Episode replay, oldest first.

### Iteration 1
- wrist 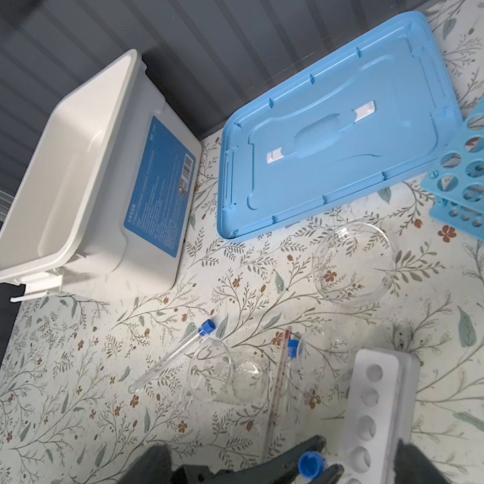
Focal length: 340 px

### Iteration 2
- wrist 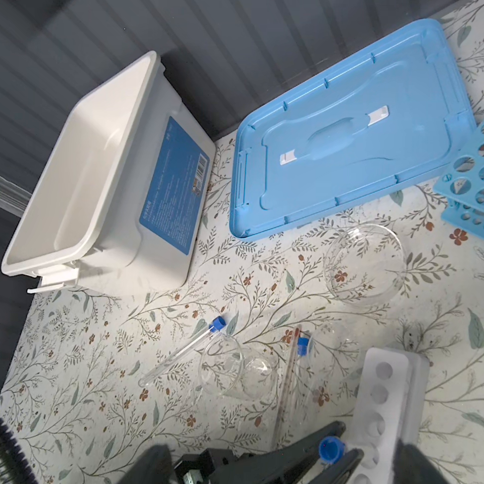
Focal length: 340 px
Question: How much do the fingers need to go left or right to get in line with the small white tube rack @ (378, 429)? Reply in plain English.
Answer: 8 centimeters right.

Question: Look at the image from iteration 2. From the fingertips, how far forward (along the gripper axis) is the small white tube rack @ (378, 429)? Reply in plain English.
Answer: The small white tube rack @ (378, 429): 12 centimeters.

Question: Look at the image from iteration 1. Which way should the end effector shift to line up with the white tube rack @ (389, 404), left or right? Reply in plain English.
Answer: Right, as far as I can tell.

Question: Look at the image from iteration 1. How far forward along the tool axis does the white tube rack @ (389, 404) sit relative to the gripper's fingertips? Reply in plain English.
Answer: Looks like 13 centimeters.

